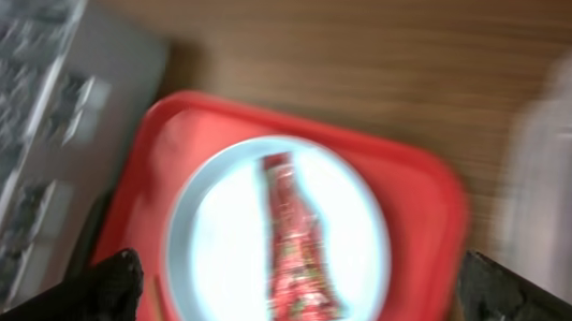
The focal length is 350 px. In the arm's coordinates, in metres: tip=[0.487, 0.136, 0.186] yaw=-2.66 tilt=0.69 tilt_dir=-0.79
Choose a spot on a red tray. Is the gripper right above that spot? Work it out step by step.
Red tray: at (193, 123)
Going straight down, the gripper lands at: (356, 237)
Offset right in the image ≈ -0.154 m
Offset up in the image ≈ 0.102 m
Image right, in the arm's axes = (cos(yaw), sin(yaw)) = (cos(-2.66), sin(-2.66)) = (-0.886, -0.463)
Image up, in the arm's axes = (-sin(yaw), cos(yaw)) = (0.463, -0.886)
Move = offset right · image right + offset up · image up = -0.154 · (-0.886, -0.463) + 0.102 · (0.463, -0.886) = (0.184, -0.019) m
Goal = tip + move = (0.487, 0.136) + (0.184, -0.019) = (0.671, 0.117) m
Length of the move = √(0.184² + (-0.019)²) = 0.185 m
Lined up (within 0.02 m)? 0.185 ≥ 0.02, so no
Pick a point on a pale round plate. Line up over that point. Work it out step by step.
Pale round plate: at (218, 251)
Going straight down, the gripper lands at: (356, 237)
Offset right in the image ≈ -0.118 m
Offset up in the image ≈ -0.015 m
Image right, in the arm's axes = (cos(yaw), sin(yaw)) = (cos(-2.66), sin(-2.66)) = (-0.886, -0.463)
Image up, in the arm's axes = (-sin(yaw), cos(yaw)) = (0.463, -0.886)
Move = offset right · image right + offset up · image up = -0.118 · (-0.886, -0.463) + (-0.015) · (0.463, -0.886) = (0.098, 0.068) m
Goal = tip + move = (0.487, 0.136) + (0.098, 0.068) = (0.585, 0.204) m
Length of the move = √(0.098² + 0.068²) = 0.119 m
Lined up before moving (within 0.02 m)? 0.119 ≥ 0.02, so no
